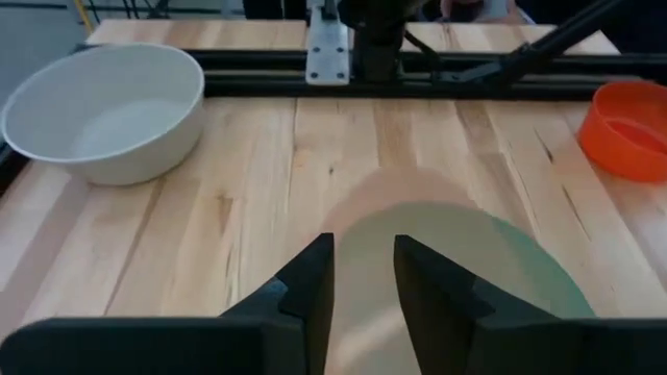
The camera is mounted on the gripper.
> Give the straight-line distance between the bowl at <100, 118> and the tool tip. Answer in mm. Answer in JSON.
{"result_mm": 399}
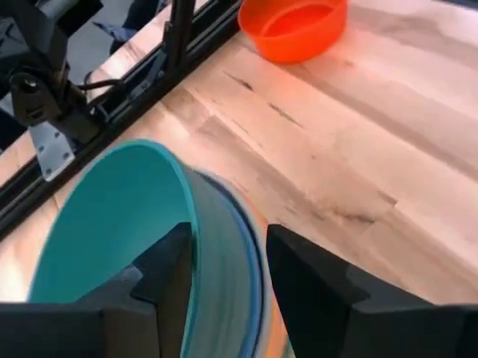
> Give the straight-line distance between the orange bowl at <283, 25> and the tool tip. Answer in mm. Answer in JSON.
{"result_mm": 357}
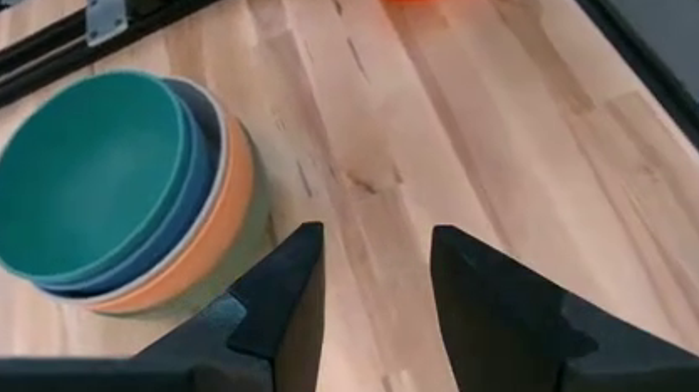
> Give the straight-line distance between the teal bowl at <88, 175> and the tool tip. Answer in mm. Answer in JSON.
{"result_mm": 340}
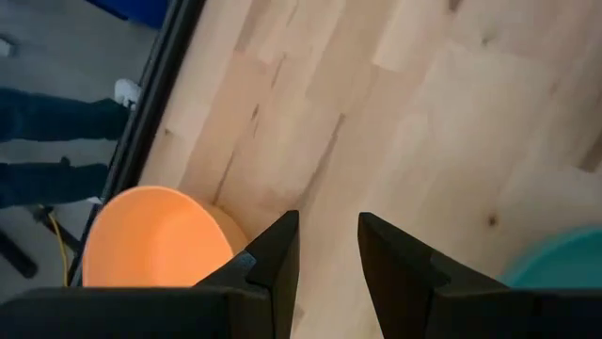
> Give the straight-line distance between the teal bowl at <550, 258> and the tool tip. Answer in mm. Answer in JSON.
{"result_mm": 145}
